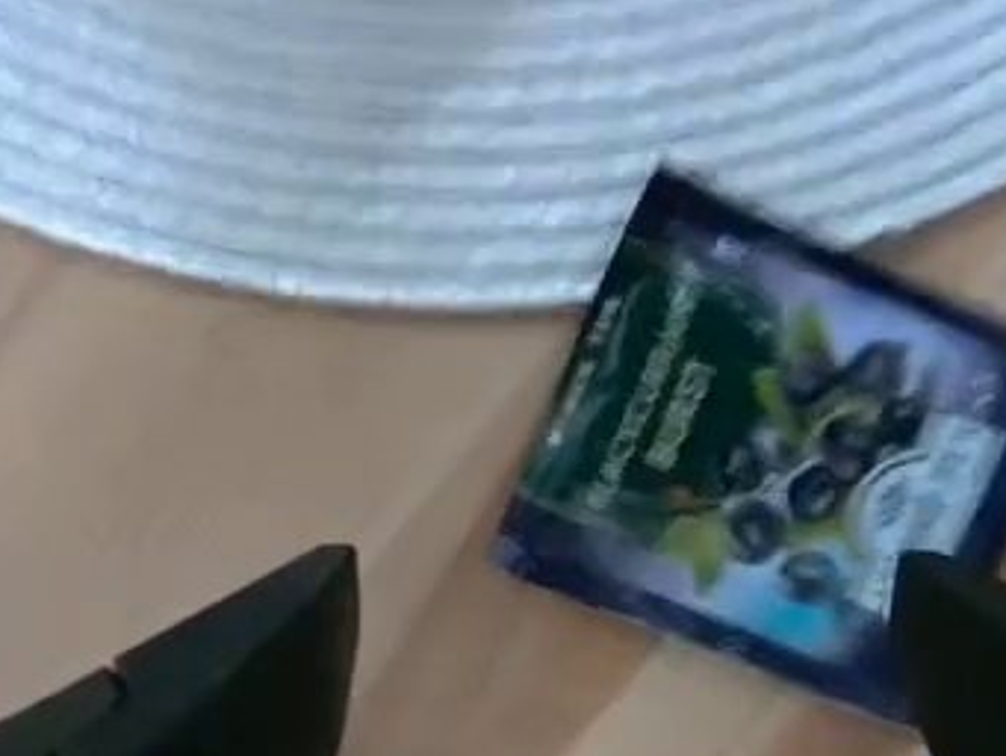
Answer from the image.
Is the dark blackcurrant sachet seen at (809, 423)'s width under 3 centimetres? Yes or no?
No.
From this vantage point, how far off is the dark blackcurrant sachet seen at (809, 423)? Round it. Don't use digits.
Fifteen centimetres.
